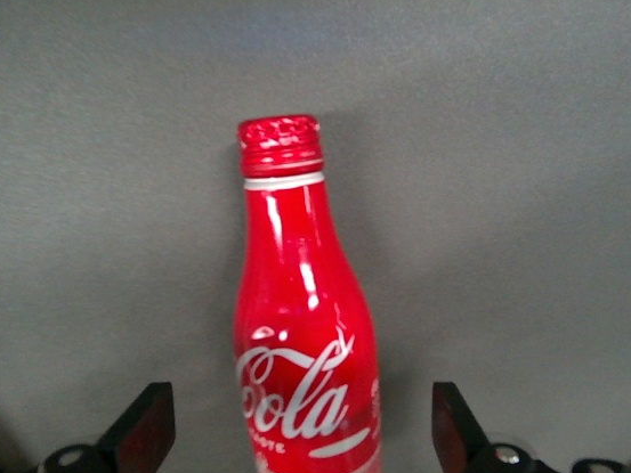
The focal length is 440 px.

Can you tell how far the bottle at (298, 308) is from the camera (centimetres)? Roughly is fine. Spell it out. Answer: Thirteen centimetres
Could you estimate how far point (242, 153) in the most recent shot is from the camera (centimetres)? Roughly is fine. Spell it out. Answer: Fourteen centimetres
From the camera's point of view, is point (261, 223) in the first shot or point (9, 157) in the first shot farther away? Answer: Point (9, 157) in the first shot
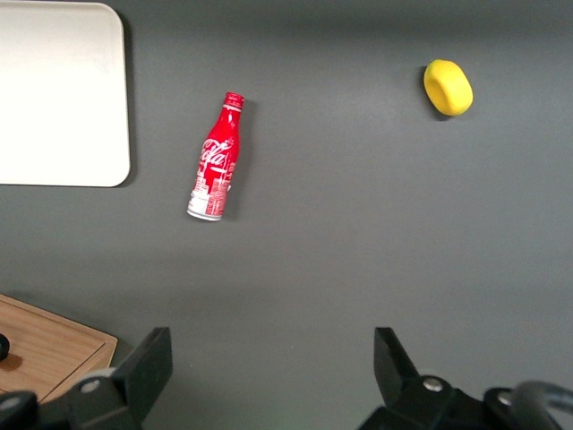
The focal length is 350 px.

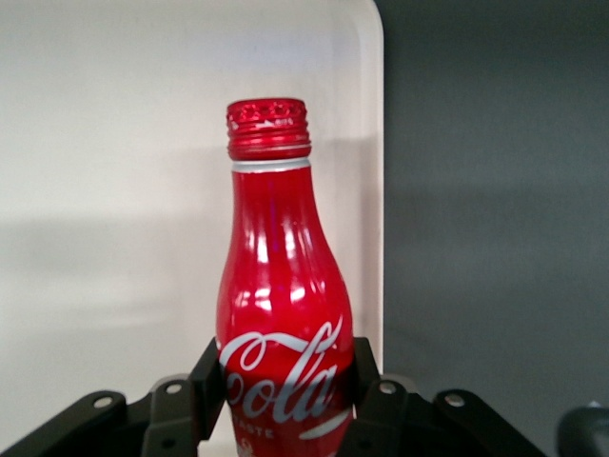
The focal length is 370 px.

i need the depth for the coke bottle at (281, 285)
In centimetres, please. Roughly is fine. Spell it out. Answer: Eleven centimetres
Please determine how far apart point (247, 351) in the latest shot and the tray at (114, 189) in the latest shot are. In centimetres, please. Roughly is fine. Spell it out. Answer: Fourteen centimetres
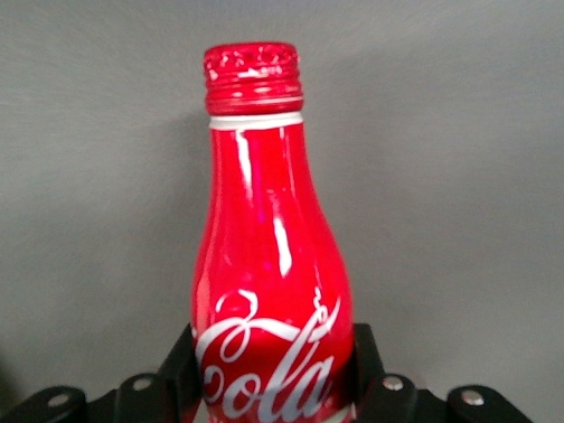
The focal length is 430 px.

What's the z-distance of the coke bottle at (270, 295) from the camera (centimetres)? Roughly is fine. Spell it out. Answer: Eleven centimetres
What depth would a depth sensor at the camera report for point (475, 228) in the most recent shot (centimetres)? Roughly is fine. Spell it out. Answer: Twenty-three centimetres
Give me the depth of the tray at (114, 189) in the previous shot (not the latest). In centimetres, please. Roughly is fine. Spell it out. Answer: Twenty centimetres
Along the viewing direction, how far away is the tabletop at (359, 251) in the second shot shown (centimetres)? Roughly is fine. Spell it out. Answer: Fifty-seven centimetres
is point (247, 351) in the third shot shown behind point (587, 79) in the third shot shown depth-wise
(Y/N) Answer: N
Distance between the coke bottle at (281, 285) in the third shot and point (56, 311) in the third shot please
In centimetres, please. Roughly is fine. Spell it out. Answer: Seventeen centimetres
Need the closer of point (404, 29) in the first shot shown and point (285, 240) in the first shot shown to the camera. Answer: Point (285, 240) in the first shot shown
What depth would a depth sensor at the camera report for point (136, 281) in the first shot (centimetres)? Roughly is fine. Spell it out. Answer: Seventeen centimetres
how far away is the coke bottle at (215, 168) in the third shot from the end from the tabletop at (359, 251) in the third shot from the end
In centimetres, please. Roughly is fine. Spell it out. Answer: Twenty-six centimetres
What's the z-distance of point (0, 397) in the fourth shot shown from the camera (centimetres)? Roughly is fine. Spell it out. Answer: Twenty-three centimetres
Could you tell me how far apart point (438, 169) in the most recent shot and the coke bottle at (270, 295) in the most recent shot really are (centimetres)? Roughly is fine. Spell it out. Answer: Fourteen centimetres
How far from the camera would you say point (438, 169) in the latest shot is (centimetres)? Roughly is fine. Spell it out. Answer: Twenty-two centimetres
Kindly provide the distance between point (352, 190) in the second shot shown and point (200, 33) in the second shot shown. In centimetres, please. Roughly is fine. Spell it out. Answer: Thirty-three centimetres
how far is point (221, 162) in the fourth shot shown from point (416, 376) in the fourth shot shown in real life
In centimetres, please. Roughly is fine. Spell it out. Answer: Nineteen centimetres
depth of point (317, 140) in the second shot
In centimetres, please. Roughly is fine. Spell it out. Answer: Fifty-four centimetres
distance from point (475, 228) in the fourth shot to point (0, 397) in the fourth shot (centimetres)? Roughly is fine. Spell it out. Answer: Twenty-six centimetres
